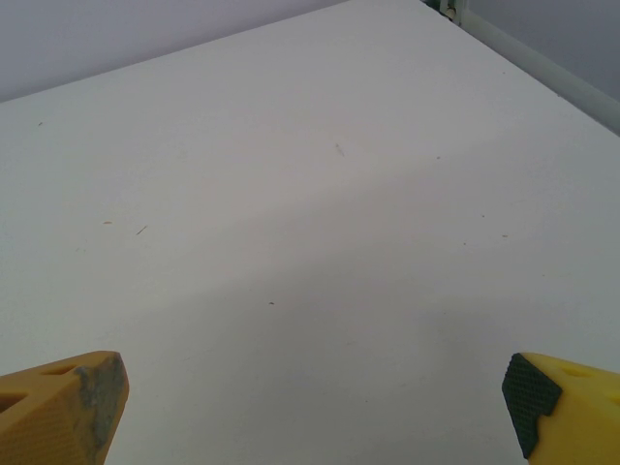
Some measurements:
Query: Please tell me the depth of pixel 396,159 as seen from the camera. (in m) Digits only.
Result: 0.240
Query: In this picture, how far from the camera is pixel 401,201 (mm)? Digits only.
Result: 217
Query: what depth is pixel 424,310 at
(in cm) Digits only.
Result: 17.3
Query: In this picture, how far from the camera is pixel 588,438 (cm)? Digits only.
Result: 6.7
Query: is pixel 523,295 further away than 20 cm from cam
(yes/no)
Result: No
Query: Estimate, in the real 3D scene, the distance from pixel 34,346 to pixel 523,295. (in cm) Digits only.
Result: 24.0
